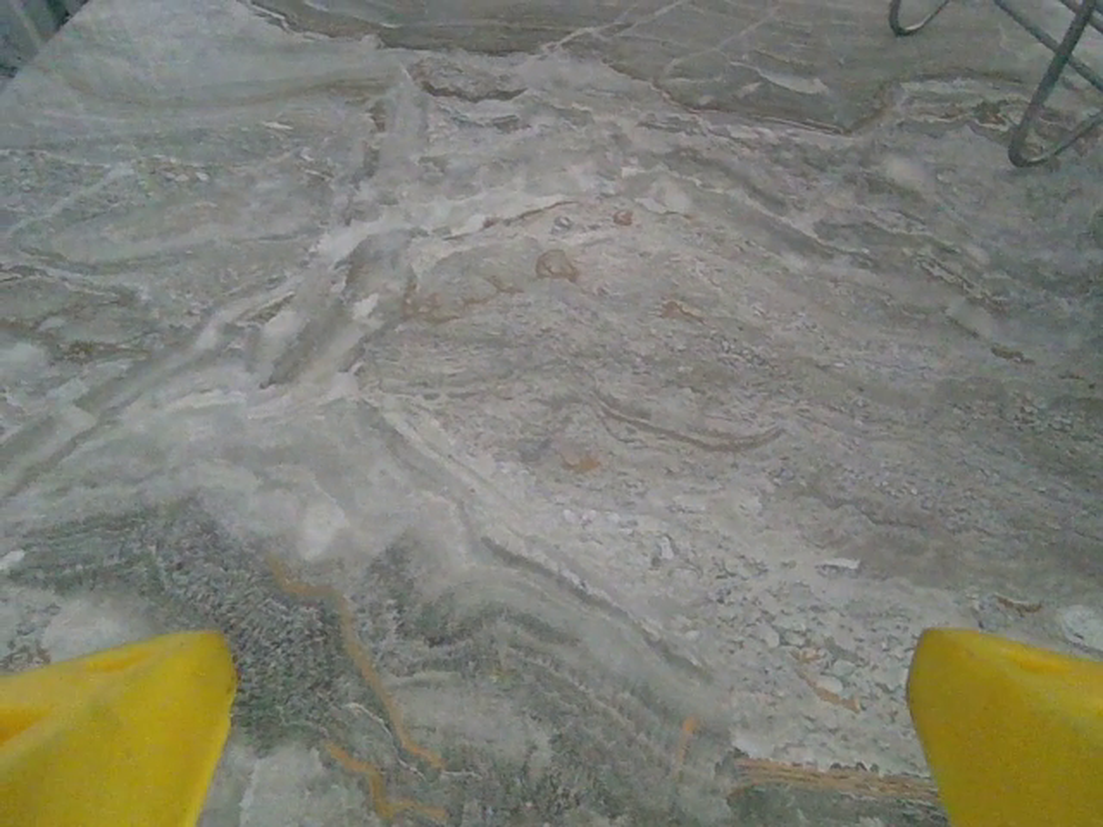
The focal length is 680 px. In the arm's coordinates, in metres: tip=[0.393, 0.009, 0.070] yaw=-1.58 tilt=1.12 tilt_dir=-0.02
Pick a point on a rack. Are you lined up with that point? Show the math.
Rack: pixel (1074, 136)
Spot straight below the gripper: (564, 755)
Gap right in the picture ≈ 0.200 m
Gap up in the picture ≈ 0.221 m
Picture right, in the arm's axes = (cos(yaw), sin(yaw)) = (cos(-1.58), sin(-1.58)) = (-0.009, -1.000)
Picture up, in the arm's axes = (-sin(yaw), cos(yaw)) = (1.000, -0.009)
Move = gap right × picture right + gap up × picture up = 0.200 × (-0.009, -1.000) + 0.221 × (1.000, -0.009) = (0.219, -0.202) m
Goal = tip + move = (0.393, 0.009) + (0.219, -0.202) = (0.612, -0.193) m
Distance to move = √(0.219² + (-0.202)²) = 0.298 m
Lined up (within 0.02 m)? 0.298 ≥ 0.02, so no
